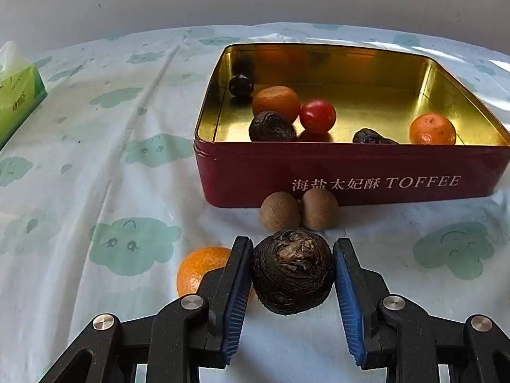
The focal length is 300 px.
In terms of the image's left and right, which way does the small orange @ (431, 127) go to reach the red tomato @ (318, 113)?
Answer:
Left
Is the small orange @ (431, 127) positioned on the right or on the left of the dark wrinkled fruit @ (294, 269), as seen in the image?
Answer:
Right
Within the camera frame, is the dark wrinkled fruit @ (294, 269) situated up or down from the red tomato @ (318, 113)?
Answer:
Down
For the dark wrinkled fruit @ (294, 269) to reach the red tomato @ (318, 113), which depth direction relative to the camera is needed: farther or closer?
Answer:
Farther
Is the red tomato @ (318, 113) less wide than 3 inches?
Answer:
Yep
